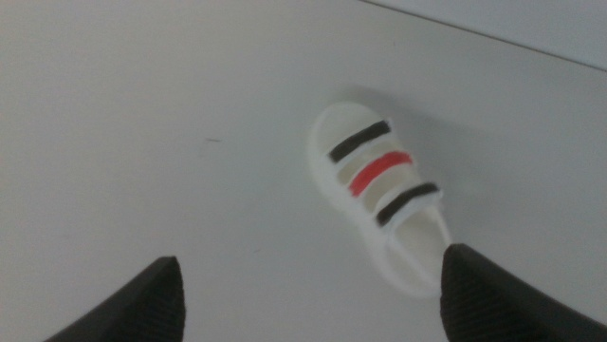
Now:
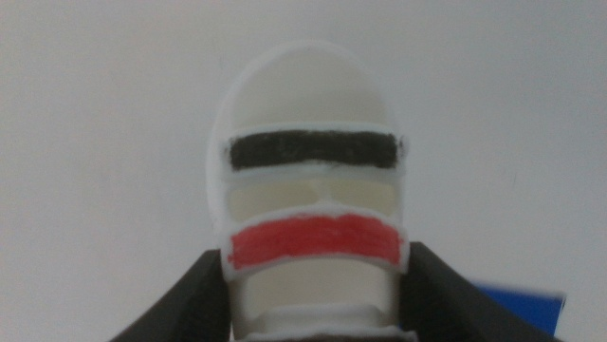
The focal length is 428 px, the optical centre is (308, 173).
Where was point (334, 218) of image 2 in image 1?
moved
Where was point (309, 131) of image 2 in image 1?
moved
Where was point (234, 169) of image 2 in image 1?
moved
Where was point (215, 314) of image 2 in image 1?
on the gripper
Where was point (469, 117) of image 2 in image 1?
hidden
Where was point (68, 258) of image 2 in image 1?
out of view
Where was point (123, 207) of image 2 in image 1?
out of view
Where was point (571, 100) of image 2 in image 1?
out of view
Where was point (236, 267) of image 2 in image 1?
moved
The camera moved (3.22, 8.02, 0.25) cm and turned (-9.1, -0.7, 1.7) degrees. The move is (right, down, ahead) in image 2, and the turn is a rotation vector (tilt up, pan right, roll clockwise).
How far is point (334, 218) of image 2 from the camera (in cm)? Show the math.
Same point in image 1: it moved, so can't triangulate
Depth ≈ 9.4 cm
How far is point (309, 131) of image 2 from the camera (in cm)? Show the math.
Same point in image 1: it moved, so can't triangulate
Depth ≈ 10.0 cm
